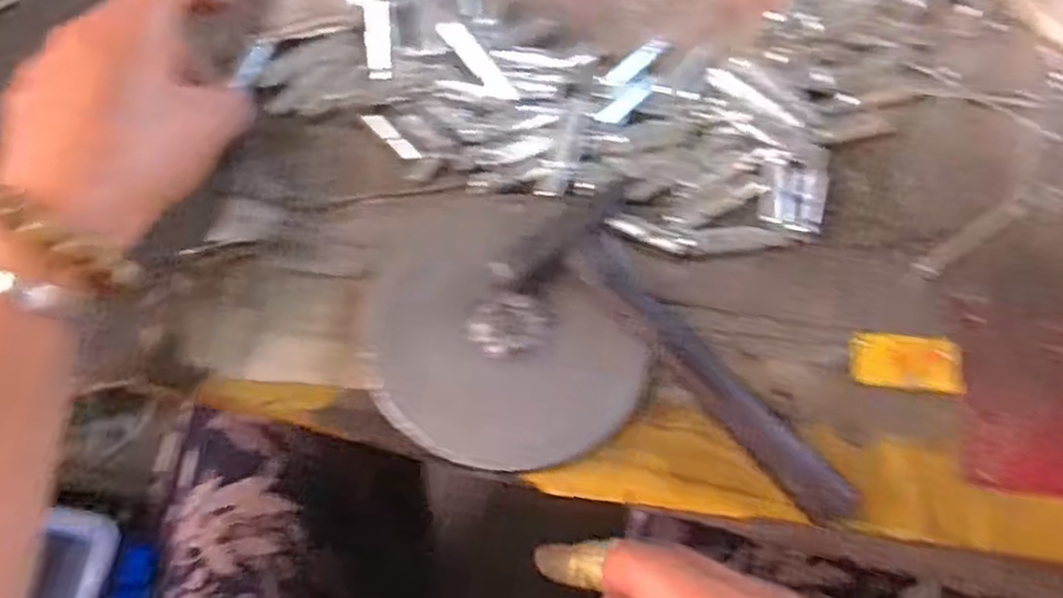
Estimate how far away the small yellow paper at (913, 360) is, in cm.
36.0
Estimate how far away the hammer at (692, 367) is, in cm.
34.6
